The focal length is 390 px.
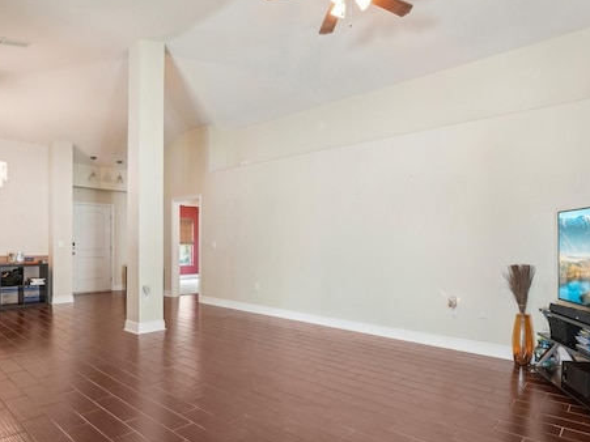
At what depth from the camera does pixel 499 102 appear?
4.35m

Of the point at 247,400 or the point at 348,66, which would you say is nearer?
the point at 247,400

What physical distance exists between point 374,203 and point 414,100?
1395 mm

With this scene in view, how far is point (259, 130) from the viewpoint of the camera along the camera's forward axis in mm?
6905

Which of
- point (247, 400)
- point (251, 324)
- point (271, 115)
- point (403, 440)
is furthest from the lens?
point (271, 115)

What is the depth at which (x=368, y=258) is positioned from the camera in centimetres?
518

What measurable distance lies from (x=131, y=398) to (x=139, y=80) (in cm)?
382

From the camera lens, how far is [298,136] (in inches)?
249

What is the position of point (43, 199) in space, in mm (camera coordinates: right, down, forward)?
(-5016, -414, 7834)

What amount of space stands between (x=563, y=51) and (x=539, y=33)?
11.7 inches

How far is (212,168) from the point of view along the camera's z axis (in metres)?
7.64

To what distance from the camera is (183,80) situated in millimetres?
6129

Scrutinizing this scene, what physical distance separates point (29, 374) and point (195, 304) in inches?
161

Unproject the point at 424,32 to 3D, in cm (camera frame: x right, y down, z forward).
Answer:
(141, -204, 429)

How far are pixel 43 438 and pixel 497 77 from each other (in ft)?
17.0

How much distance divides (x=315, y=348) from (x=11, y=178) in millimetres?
6810

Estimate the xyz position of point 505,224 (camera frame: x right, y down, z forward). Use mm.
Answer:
(2249, 42, 4101)

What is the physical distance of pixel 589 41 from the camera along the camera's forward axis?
3788 millimetres

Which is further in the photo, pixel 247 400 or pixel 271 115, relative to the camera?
pixel 271 115

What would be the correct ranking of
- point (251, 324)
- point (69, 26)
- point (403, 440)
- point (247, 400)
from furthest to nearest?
point (251, 324), point (69, 26), point (247, 400), point (403, 440)

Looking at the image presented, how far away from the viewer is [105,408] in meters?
2.71

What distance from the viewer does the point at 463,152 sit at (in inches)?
174

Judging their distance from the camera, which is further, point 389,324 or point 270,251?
point 270,251
